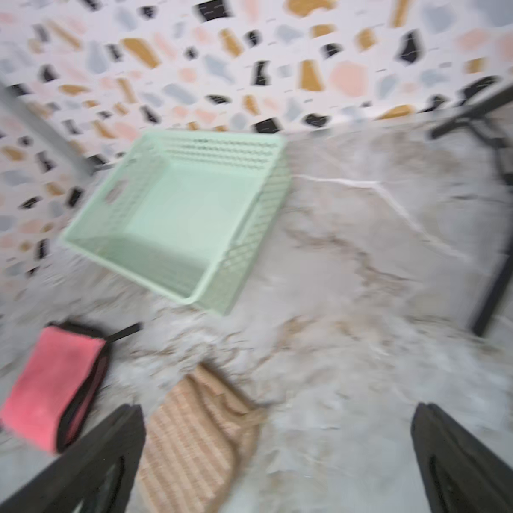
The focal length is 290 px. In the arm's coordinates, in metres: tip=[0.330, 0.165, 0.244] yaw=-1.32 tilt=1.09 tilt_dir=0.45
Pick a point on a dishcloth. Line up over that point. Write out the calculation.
Dishcloth: at (196, 443)
Going straight down, the gripper lands at: (366, 448)
Offset right in the picture ≈ -0.189 m
Offset up in the picture ≈ 0.004 m
Picture right, in the arm's axes = (cos(yaw), sin(yaw)) = (cos(-1.32), sin(-1.32)) = (0.248, -0.969)
Picture up, in the arm's axes = (-sin(yaw), cos(yaw)) = (0.969, 0.248)
Move = offset right × picture right + offset up × picture up = -0.189 × (0.248, -0.969) + 0.004 × (0.969, 0.248) = (-0.043, 0.184) m
New position = tip + move = (0.330, 0.165) + (-0.043, 0.184) = (0.287, 0.349) m
Length of the move = √((-0.043)² + 0.184²) = 0.189 m
Lined up before the move (within 0.02 m)? 0.189 ≥ 0.02, so no
